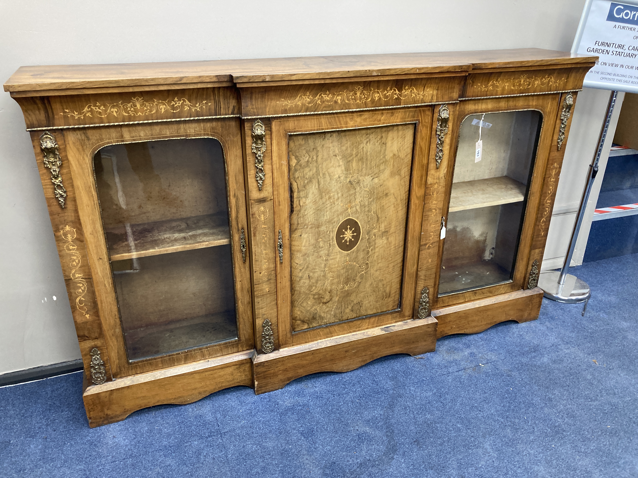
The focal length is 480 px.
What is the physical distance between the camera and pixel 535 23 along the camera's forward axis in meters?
2.36

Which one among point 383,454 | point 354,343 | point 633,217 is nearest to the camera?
point 383,454

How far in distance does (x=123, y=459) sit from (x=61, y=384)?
565 millimetres

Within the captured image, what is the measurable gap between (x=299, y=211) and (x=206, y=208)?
1.13ft

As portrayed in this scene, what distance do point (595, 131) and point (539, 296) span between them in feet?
3.31

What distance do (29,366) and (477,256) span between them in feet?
7.02

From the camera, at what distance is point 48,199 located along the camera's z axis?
155 centimetres

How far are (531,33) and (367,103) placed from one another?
3.90 feet

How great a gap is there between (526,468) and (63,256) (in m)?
1.79

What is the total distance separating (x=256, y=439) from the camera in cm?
185

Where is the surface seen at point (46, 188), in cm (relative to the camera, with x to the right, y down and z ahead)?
(-86, -16, 153)

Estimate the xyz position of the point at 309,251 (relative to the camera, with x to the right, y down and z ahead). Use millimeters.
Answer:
(-39, 48, 1928)

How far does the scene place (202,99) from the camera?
1.58 metres

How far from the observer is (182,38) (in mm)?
1837

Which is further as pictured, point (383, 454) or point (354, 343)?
point (354, 343)

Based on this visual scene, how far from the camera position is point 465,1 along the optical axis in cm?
219

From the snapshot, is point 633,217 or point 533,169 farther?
point 633,217

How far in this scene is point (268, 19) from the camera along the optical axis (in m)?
1.92

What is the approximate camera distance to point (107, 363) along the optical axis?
1835 millimetres

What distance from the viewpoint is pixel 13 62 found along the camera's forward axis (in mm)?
1688

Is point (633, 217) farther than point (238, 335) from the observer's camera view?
Yes

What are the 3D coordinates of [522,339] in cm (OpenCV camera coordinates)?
(102, 50, 243)

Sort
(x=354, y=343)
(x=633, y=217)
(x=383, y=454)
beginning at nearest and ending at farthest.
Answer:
(x=383, y=454) → (x=354, y=343) → (x=633, y=217)
